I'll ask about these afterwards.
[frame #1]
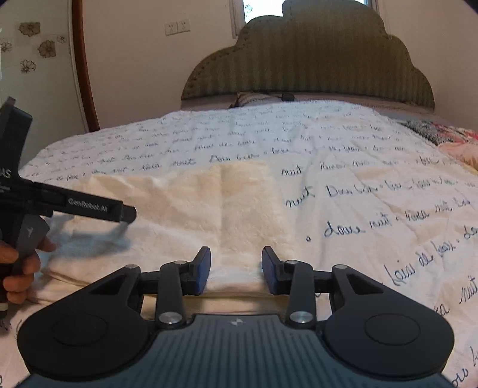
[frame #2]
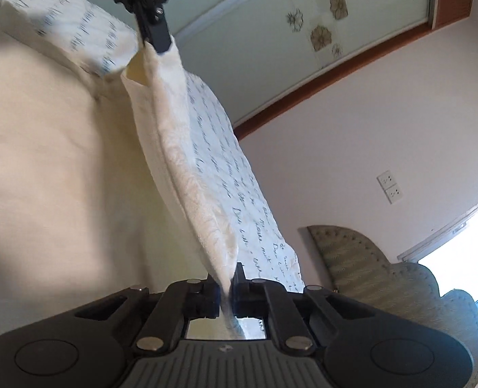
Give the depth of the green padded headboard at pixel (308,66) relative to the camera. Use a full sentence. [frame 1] The green padded headboard at pixel (308,66) sits 1.25 meters from the camera.
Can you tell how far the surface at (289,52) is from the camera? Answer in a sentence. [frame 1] The camera's distance to the surface at (289,52) comes out to 1.20 meters.
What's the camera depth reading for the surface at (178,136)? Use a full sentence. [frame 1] The distance between the lens and the surface at (178,136) is 0.54 meters.
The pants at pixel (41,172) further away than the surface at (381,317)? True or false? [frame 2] true
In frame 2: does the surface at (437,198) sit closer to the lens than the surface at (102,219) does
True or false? false
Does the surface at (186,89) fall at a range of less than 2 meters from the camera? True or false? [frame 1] true
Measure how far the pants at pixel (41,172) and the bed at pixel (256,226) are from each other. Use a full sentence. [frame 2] Measured in 3D, the distance from the pants at pixel (41,172) to the bed at pixel (256,226) is 0.41 meters.
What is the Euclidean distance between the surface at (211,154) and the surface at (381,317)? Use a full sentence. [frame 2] Going straight from the surface at (211,154) to the surface at (381,317) covers 0.46 meters.
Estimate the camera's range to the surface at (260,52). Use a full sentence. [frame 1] The estimated depth of the surface at (260,52) from the camera is 1.22 meters.
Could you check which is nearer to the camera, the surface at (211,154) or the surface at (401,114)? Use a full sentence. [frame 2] Of the surface at (211,154) and the surface at (401,114), nearest the camera position is the surface at (211,154).
